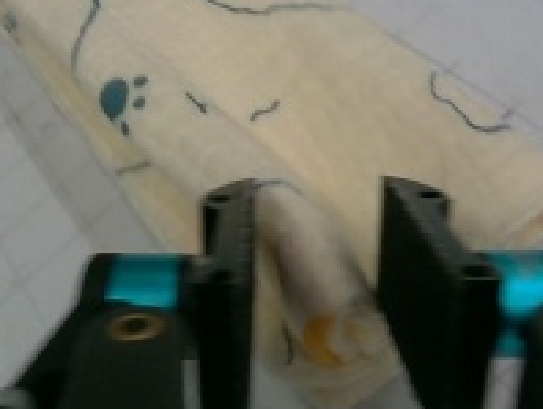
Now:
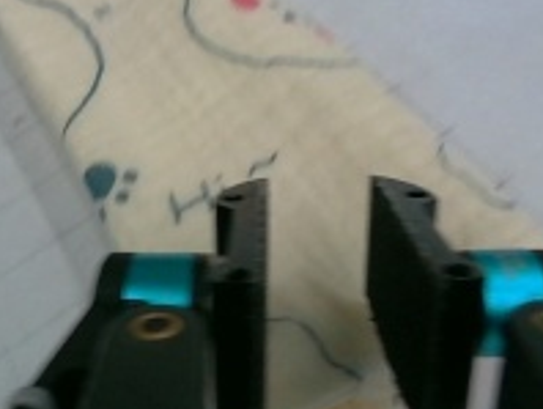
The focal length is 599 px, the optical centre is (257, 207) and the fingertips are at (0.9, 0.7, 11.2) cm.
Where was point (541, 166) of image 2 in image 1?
out of view
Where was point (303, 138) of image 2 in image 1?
[301, 82]
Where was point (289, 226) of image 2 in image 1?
[291, 169]
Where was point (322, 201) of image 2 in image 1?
[319, 144]
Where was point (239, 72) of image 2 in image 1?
[240, 23]
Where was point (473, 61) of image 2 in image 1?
out of view
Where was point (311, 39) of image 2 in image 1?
out of view
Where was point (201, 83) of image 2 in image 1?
[204, 36]
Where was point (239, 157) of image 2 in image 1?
[243, 107]
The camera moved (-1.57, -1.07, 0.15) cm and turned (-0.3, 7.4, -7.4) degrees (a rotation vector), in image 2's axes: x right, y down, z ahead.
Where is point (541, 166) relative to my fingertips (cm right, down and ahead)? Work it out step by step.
Match in image 1: out of view, so can't triangulate
Depth by eye: about 14.2 cm
Right of the camera = (x - centre x) * depth / focal length = (541 - 257) * 14.2 / 599 = 6.7 cm
Down from the camera = (y - centre y) * depth / focal length = (166 - 207) * 14.2 / 599 = -1.0 cm
From the fingertips = (right, down, depth) - fingertips = (6.7, -1.0, 14.2) - (0.9, 0.7, 11.2) = (5.8, -1.7, 3.0) cm
If I closed now, would that point be between the fingertips? no
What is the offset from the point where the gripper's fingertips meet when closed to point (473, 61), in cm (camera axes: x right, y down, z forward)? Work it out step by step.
Match in image 1: out of view, so can't triangulate
Depth by eye: about 16.1 cm
Right of the camera = (x - centre x) * depth / focal length = (473 - 257) * 16.1 / 599 = 5.8 cm
Down from the camera = (y - centre y) * depth / focal length = (61 - 207) * 16.1 / 599 = -3.9 cm
From the fingertips = (right, down, depth) - fingertips = (5.8, -3.9, 16.1) - (0.9, 0.7, 11.2) = (4.9, -4.6, 4.9) cm
If I closed now, would that point be between the fingertips? no
